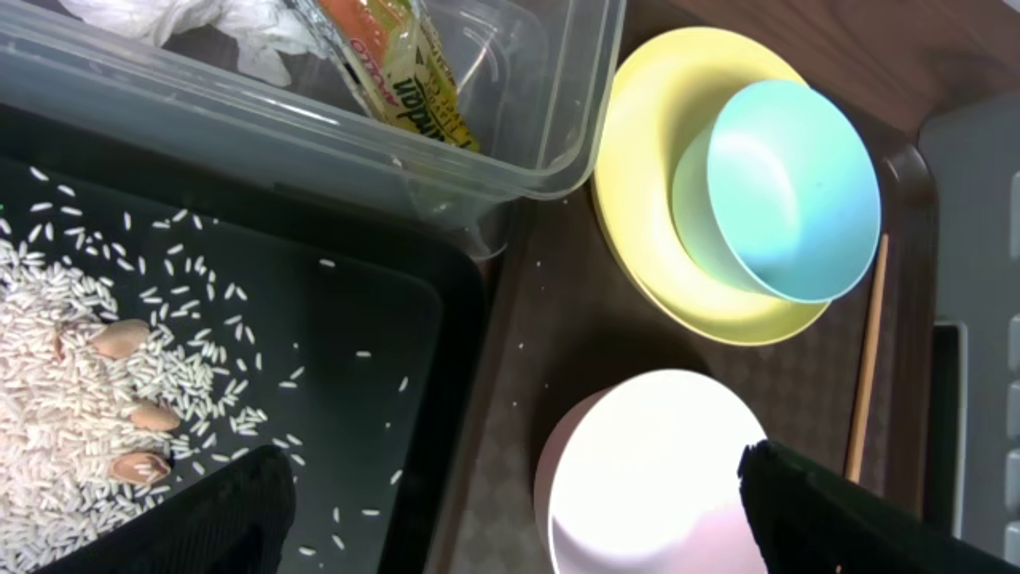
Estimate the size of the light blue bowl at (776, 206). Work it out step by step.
True span ≈ 11.5 cm
Opposite edges: (757, 291), (803, 87)
Span in pixels = √((803 − 757)² + (291 − 87)²) = 209 px
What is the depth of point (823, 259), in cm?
30.9
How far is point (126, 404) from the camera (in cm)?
19.5
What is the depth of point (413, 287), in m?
0.240
